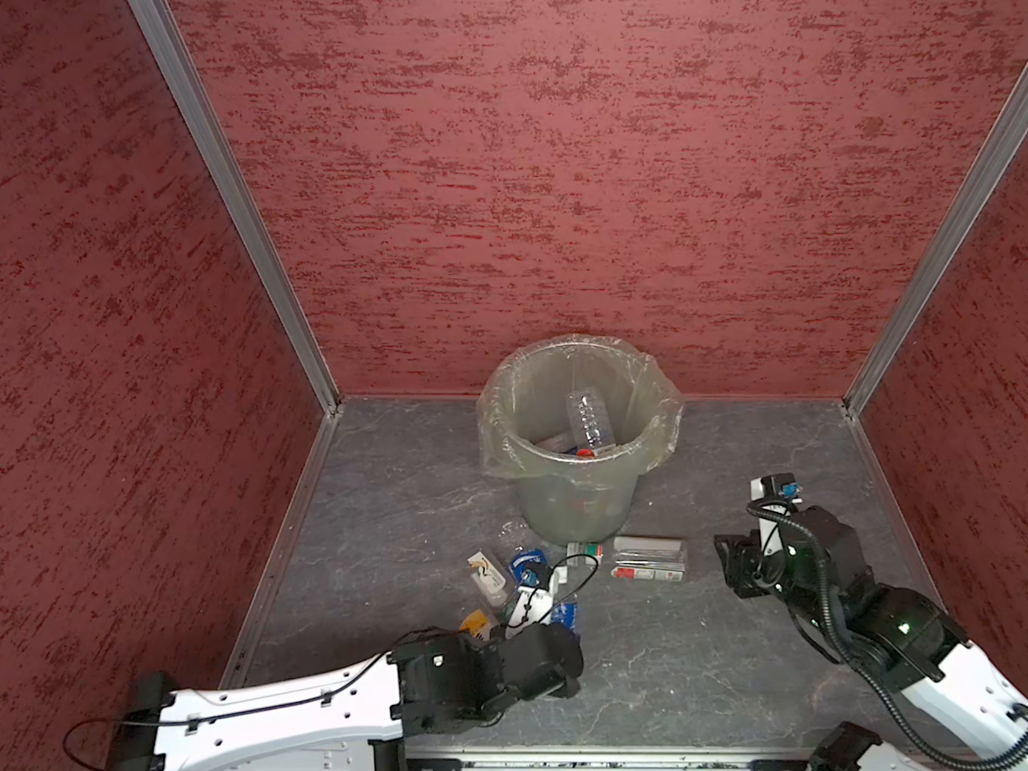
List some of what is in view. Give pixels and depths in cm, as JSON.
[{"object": "blue cap clear bottle", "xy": [588, 409], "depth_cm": 99.9}, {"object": "grey mesh waste bin", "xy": [611, 416], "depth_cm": 98.2}, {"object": "clear plastic bin liner", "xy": [610, 416], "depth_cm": 98.2}]
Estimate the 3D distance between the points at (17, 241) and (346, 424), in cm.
67.5
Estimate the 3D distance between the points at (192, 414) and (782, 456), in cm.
106.2
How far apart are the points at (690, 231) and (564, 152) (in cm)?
25.4
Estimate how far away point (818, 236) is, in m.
0.961
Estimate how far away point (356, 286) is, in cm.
104.8
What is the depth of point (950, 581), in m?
0.970
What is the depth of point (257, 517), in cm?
100.8
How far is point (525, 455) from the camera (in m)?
0.795
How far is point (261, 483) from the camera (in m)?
1.025
